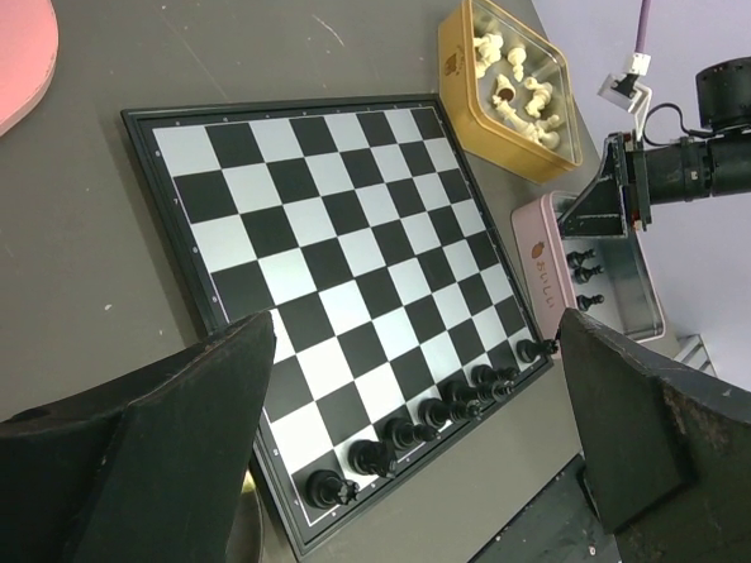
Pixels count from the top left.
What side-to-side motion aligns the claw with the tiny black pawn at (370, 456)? 3.0 centimetres left to line up with the tiny black pawn at (370, 456).
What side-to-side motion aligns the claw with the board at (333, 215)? 6.6 centimetres left to line up with the board at (333, 215).
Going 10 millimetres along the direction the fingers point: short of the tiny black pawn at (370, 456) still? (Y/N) Y
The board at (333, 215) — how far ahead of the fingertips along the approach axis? 20.4 centimetres.
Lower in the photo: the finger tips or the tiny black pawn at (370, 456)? In the photo, the tiny black pawn at (370, 456) appears lower than the finger tips.
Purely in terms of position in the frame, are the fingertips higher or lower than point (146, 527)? In the frame, the fingertips appear higher than point (146, 527).
